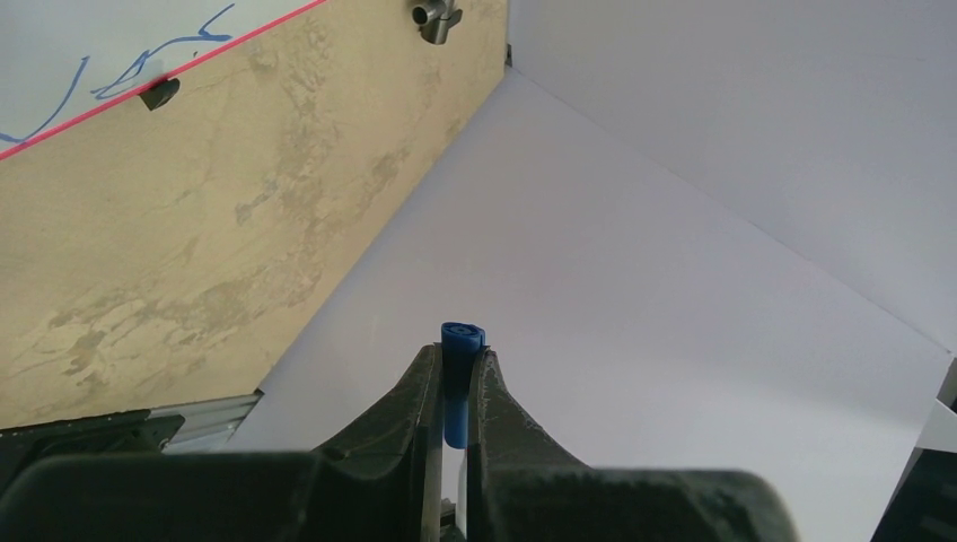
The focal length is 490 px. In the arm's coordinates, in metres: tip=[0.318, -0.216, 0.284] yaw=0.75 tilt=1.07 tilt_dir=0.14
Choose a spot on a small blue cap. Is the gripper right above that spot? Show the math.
Small blue cap: at (459, 378)
Where the gripper would land: (16, 46)
Offset right in the picture ≈ -0.006 m, ignoring height (the point only appears right of the landing spot because of the viewpoint)
Offset up in the picture ≈ 0.017 m, ignoring height (the point only appears below the landing spot because of the viewpoint)
Picture right, in the arm's axes = (cos(yaw), sin(yaw)) = (cos(0.75), sin(0.75)) = (0.732, 0.682)
Picture up, in the arm's axes = (-sin(yaw), cos(yaw)) = (-0.682, 0.732)
Move = offset right * picture right + offset up * picture up = -0.006 * (0.732, 0.682) + 0.017 * (-0.682, 0.732) = (-0.016, 0.008) m
Target = tip + move = (0.318, -0.216) + (-0.016, 0.008) = (0.302, -0.208) m
Length of the move = sqrt((-0.016)^2 + 0.008^2) = 0.018 m
Lined up (within 0.02 m)? 0.018 < 0.02, so yes
